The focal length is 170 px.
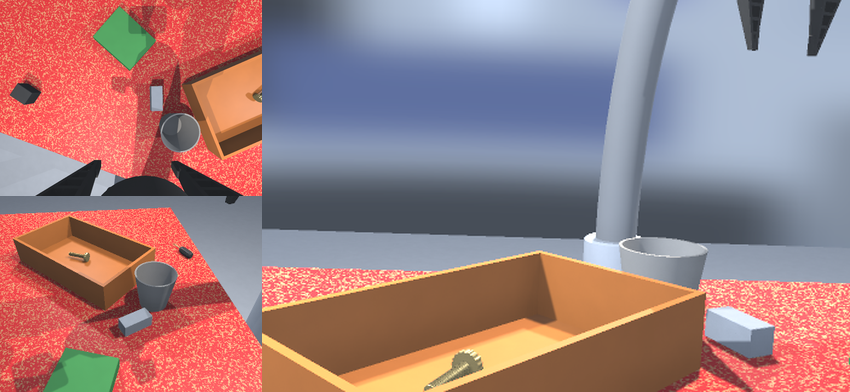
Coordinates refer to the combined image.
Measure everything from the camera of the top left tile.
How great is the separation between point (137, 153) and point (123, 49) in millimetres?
266

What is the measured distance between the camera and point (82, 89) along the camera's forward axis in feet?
1.372

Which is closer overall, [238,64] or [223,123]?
[238,64]

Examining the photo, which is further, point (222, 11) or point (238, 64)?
point (222, 11)

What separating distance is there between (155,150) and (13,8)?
1.635 feet

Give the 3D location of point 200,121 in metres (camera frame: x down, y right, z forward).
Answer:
(0.058, 0.169, 0.407)

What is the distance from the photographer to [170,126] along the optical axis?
42.7 centimetres

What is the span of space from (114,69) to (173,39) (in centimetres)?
16.7

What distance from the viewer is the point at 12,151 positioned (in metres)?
1.307

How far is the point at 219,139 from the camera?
1.425 ft

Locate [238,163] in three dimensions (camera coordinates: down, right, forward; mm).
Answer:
(176, 287, 443)

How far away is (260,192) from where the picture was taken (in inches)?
17.72

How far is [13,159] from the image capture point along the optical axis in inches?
51.64

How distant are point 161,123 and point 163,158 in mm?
120

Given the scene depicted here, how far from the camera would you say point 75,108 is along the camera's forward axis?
421 millimetres

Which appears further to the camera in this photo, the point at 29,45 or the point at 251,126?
the point at 251,126

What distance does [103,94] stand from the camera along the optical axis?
421 mm
